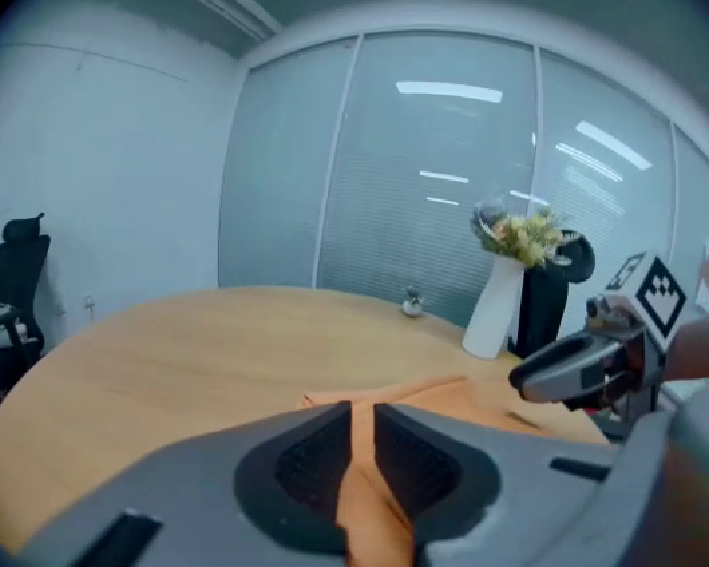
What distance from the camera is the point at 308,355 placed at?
1.067ft

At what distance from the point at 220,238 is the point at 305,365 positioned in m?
1.866

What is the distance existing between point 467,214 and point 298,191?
1016 mm

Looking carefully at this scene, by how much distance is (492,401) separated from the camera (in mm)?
255

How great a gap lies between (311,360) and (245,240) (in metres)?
1.530

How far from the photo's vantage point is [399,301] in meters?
1.112

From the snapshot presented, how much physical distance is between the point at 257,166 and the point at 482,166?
58.97 inches

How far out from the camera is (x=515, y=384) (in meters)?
0.164

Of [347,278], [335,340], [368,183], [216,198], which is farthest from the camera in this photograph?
[216,198]

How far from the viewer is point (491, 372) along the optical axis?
345 mm

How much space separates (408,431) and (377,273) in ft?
3.555

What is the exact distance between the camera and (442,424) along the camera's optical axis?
6.6cm

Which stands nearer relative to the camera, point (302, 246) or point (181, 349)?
point (181, 349)

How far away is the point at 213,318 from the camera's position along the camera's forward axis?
37.7 cm

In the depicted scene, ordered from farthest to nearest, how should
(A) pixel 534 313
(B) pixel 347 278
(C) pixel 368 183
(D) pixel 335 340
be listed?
(B) pixel 347 278
(C) pixel 368 183
(A) pixel 534 313
(D) pixel 335 340

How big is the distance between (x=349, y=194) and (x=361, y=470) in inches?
47.47

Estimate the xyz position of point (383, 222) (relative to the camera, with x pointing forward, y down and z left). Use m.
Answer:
(1.080, -0.335, -0.154)

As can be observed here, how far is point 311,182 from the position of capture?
1.213 metres

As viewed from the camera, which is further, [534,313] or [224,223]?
[224,223]

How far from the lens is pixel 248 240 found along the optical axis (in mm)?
1510

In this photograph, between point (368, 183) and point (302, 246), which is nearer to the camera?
point (368, 183)

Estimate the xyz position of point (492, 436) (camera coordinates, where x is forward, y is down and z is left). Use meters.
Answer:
(0.049, 0.052, -0.047)

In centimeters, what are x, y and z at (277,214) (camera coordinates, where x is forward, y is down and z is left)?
(135.4, -48.7, 53.8)
